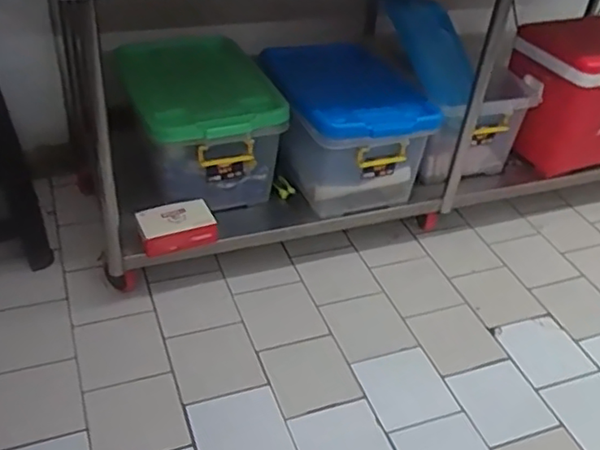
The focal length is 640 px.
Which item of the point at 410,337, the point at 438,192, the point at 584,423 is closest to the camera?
the point at 584,423

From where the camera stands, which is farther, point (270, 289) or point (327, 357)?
point (270, 289)

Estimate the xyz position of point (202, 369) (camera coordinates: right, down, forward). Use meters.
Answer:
(-0.229, 0.340, 1.510)

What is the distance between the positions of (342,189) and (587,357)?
2.460ft

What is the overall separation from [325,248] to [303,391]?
0.505 m

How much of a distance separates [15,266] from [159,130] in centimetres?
54.5

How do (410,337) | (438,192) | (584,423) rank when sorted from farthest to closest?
(438,192) → (410,337) → (584,423)

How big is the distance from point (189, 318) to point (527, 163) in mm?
1106

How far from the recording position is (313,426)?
1.407m

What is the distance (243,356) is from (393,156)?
61.7 centimetres

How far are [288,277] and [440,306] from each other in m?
0.422

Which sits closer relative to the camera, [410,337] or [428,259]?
[410,337]

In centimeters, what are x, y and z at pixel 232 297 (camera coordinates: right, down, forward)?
(-18.0, 19.3, 170.5)

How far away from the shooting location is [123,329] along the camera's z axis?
1603 millimetres

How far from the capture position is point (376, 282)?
177.9cm

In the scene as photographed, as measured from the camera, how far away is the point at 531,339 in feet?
5.396

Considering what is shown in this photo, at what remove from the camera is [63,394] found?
1.445 meters

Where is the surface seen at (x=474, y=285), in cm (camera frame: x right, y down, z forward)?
(49.1, 17.1, 180.9)

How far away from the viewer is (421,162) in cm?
172.9

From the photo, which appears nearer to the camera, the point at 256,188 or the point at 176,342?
the point at 176,342

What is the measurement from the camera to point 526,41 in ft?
5.967

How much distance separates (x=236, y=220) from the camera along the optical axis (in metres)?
1.716

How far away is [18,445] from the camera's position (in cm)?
133.4
